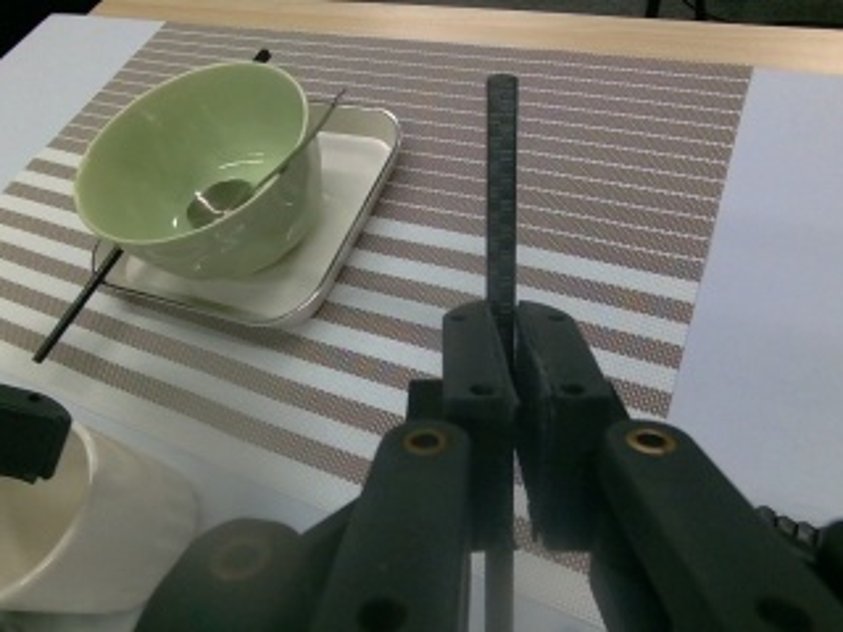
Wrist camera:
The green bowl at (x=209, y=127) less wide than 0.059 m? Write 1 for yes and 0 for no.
0
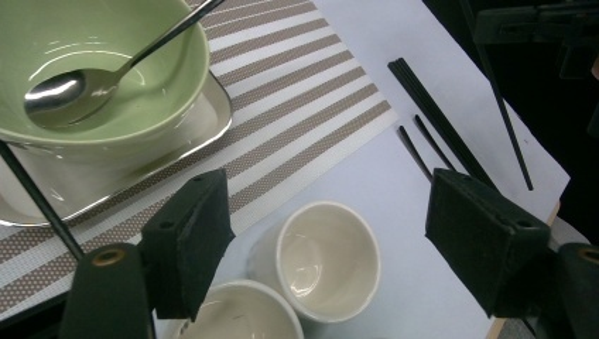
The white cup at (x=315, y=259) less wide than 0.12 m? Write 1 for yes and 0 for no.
1
